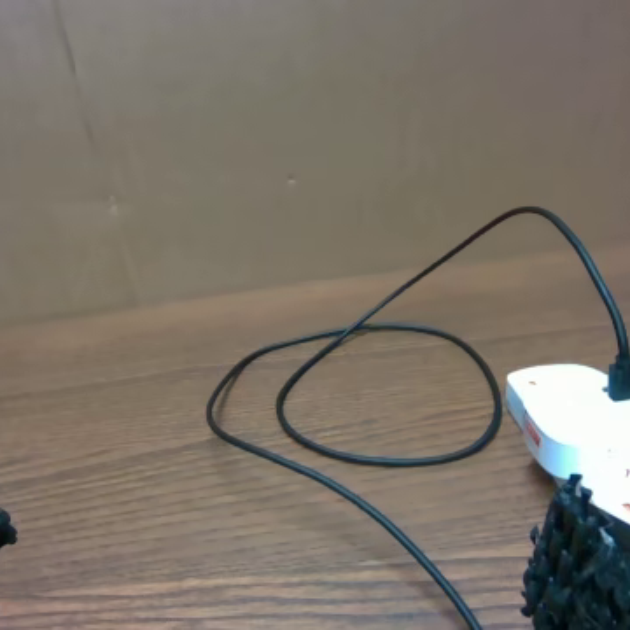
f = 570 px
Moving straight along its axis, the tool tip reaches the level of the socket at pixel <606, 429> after 16.2 centimeters.
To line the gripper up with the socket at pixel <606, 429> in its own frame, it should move 16.9 centimeters right and 10.0 centimeters down.
